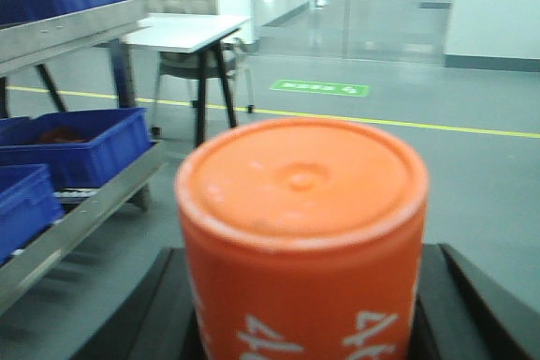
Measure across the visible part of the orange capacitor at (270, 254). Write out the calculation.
Physical size ~ 3.9 cm
Endpoints: (186, 254), (419, 254)
Size in pixels = 419 - 186 = 233 px
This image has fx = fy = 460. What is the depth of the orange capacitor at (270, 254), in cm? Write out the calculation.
Distance = focal length * physical size / size in pixels = 460 * 3.9 / 233 = 7.7 cm
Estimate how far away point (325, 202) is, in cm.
7.7
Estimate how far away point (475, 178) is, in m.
2.384
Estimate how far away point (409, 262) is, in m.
0.077
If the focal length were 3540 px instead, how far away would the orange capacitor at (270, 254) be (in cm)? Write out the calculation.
Distance = focal length * physical size / size in pixels = 3540 * 3.9 / 233 = 59.3 cm
